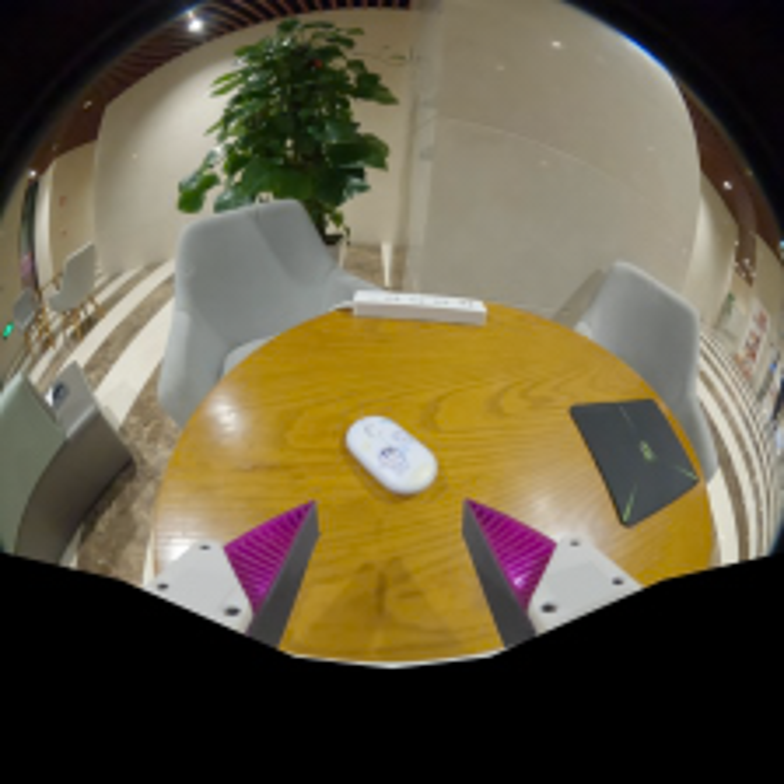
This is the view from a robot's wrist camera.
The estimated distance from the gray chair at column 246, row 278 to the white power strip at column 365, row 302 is 0.624 metres.
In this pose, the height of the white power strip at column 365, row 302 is 0.028 metres.
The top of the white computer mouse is 0.023 metres above the work surface.
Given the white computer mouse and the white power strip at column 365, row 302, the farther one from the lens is the white power strip.
